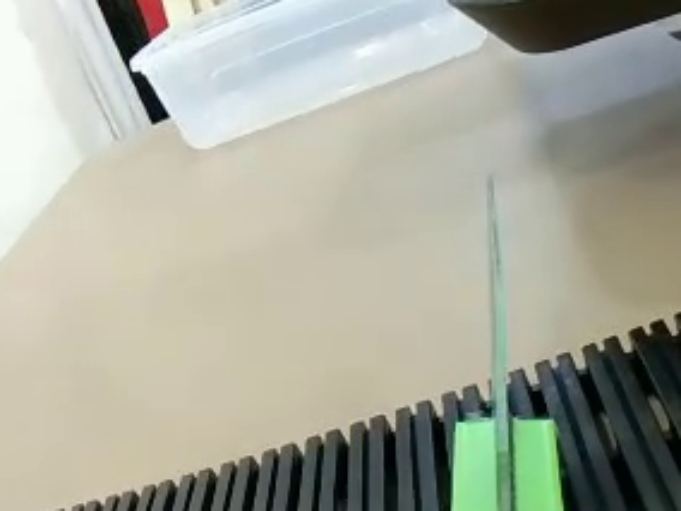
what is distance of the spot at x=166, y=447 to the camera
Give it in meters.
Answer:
About 0.35 metres.
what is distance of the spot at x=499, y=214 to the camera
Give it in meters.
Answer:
About 0.42 metres.
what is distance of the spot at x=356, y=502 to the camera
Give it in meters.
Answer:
About 0.24 metres.
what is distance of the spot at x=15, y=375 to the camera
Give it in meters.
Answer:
About 0.50 metres.
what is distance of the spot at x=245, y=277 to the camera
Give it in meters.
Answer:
About 0.49 metres.
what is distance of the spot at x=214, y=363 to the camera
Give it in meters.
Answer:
About 0.40 metres.
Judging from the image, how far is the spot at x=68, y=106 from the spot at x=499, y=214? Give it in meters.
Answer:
About 1.76 metres.
